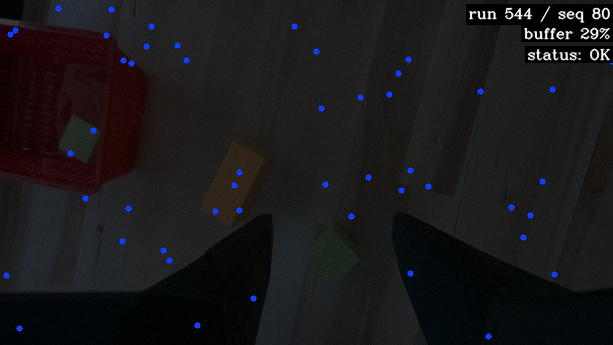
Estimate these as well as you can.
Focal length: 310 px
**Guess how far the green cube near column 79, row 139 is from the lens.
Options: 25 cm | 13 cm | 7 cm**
25 cm

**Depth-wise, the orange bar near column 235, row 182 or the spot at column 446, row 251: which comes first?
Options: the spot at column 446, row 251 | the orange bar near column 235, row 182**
the spot at column 446, row 251

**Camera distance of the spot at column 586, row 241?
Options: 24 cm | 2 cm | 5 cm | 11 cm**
24 cm

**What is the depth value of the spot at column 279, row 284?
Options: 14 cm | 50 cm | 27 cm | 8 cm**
27 cm

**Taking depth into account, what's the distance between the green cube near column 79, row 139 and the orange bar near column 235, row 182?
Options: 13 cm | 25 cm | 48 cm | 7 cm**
13 cm

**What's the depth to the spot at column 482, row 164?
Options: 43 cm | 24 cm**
24 cm

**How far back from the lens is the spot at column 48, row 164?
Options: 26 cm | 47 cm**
26 cm

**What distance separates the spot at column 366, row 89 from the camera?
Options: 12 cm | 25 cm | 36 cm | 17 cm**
25 cm

